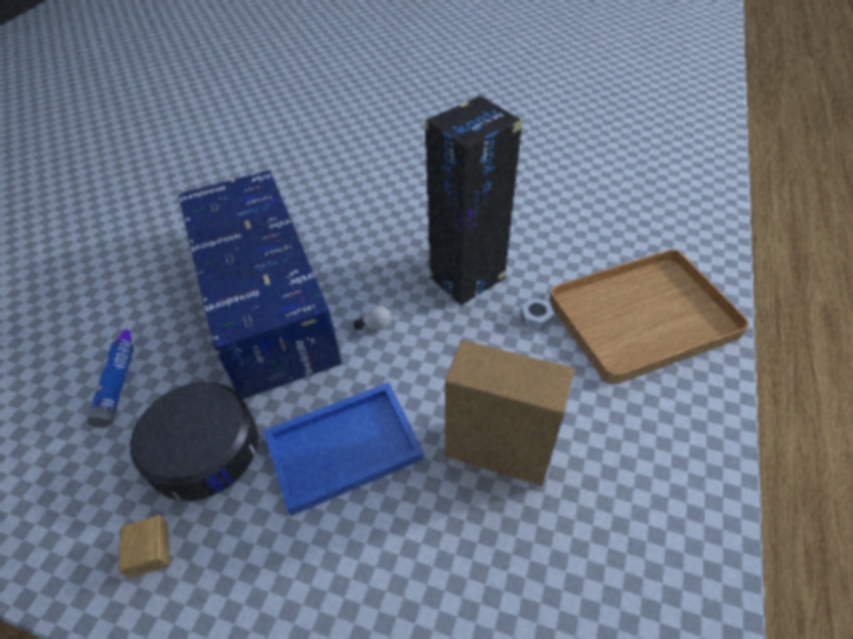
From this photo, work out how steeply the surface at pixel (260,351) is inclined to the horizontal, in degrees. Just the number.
90
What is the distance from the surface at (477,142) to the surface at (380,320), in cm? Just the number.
17
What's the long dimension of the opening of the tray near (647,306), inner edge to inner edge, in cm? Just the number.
14
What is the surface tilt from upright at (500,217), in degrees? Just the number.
0
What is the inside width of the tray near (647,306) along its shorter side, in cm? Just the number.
10
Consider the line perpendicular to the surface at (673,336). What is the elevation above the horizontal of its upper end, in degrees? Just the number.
90
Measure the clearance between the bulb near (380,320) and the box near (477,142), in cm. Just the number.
6
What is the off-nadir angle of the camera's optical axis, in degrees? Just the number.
40
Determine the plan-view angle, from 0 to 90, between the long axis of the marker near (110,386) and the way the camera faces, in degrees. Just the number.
4
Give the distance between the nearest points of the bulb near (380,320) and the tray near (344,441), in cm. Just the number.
6
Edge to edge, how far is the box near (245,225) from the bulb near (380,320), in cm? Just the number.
2
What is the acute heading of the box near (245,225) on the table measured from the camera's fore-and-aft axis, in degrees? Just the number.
21
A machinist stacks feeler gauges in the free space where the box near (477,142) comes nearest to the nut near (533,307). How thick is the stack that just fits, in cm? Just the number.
4
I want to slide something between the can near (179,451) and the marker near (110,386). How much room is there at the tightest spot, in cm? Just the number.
4
